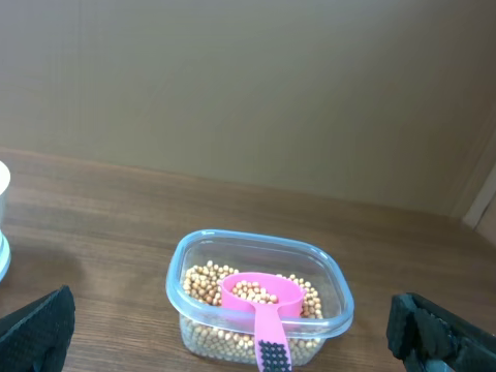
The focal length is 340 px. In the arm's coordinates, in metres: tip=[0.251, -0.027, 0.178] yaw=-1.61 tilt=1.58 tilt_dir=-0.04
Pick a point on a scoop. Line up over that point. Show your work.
Scoop: at (272, 345)
Spot straight below the gripper: below the picture
Offset right in the picture ≈ 0.041 m
Offset up in the picture ≈ 0.078 m
Picture right, in the arm's axes = (cos(yaw), sin(yaw)) = (cos(-1.61), sin(-1.61)) = (-0.039, -0.999)
Picture up, in the arm's axes = (-sin(yaw), cos(yaw)) = (0.999, -0.039)
Move = offset right × picture right + offset up × picture up = 0.041 × (-0.039, -0.999) + 0.078 × (0.999, -0.039) = (0.076, -0.044) m
New position = tip + move = (0.251, -0.027) + (0.076, -0.044) = (0.327, -0.071) m
Length of the move = √(0.076² + (-0.044)²) = 0.088 m
Lined up to begin with (within 0.02 m)? 0.088 ≥ 0.02, so no
